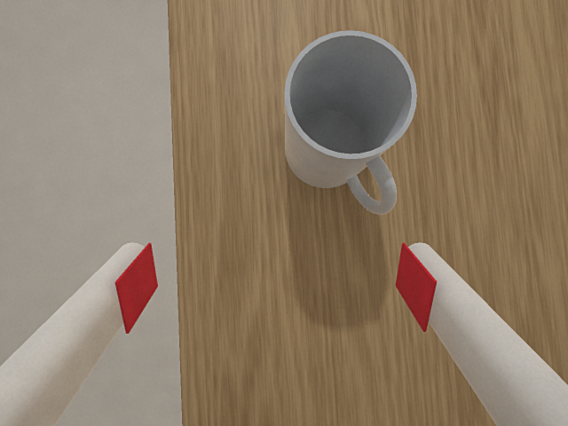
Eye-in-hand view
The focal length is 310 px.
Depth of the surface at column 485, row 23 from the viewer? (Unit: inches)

11.8 in

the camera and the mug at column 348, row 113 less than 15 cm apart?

no

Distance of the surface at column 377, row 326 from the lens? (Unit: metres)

0.282 m

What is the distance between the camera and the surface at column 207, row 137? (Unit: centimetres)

29.4 cm

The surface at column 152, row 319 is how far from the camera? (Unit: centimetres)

116.0 cm

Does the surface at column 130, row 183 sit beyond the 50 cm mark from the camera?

yes

